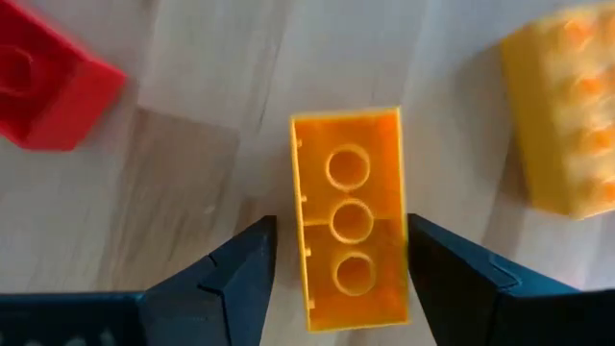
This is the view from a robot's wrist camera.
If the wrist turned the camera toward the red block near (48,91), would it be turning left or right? left
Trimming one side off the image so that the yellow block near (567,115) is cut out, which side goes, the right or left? right
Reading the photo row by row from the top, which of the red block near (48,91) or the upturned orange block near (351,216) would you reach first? the red block
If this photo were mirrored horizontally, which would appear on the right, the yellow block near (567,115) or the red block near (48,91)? the red block
